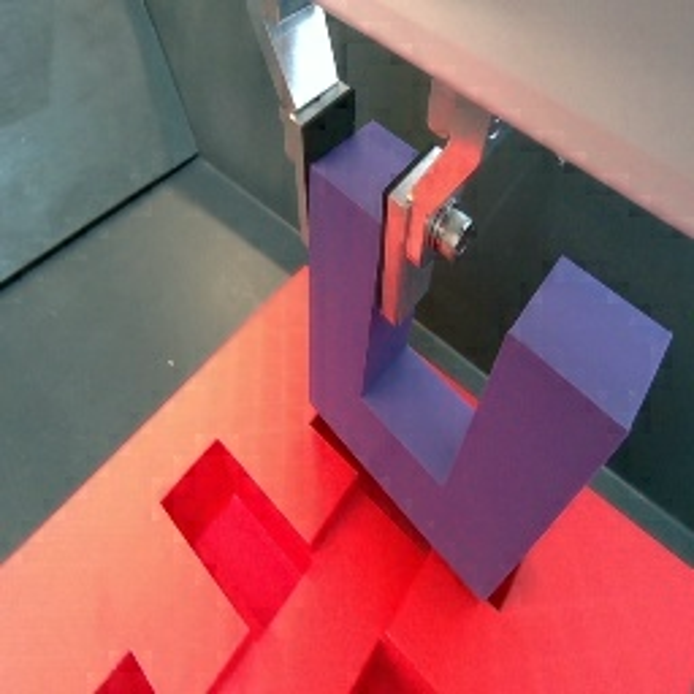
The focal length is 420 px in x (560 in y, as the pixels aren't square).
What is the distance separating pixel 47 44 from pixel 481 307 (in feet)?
1.312

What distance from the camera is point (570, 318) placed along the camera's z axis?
0.350 ft

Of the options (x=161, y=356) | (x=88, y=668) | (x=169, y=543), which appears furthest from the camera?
(x=161, y=356)

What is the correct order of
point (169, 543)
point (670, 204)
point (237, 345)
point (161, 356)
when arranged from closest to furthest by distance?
point (670, 204) < point (169, 543) < point (237, 345) < point (161, 356)

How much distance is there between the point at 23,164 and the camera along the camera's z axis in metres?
0.348

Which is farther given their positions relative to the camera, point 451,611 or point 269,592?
point 269,592

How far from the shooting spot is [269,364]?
231 millimetres

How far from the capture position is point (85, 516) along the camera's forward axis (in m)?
0.188

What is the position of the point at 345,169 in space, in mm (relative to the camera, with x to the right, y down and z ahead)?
(2, -41, 131)

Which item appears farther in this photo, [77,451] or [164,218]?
[164,218]

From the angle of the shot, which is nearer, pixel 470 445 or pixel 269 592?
pixel 470 445

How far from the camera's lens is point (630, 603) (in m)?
0.169

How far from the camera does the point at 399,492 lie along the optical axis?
0.609 feet

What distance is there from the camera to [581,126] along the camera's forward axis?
6.5cm

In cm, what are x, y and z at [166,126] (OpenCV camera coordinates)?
(-16.9, -16.2, 41.2)

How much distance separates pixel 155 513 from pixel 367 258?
0.132 meters

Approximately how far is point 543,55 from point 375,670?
192 mm

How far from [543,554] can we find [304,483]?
10.6 cm

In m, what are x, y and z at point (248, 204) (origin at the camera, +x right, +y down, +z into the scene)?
(-0.084, -0.098, 0.389)

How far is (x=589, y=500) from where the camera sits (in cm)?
19.1

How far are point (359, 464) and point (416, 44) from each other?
157 millimetres

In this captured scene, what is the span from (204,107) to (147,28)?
87mm

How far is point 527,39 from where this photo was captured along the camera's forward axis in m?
0.066
